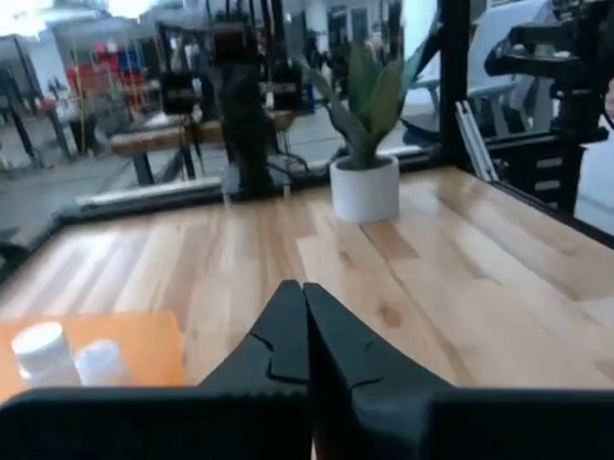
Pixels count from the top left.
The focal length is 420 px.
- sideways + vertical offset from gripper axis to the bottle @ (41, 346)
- Go 18.2 centimetres to the left and 13.1 centimetres down.
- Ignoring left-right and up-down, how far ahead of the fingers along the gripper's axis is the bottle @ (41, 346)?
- The bottle @ (41, 346): 16.6 centimetres.
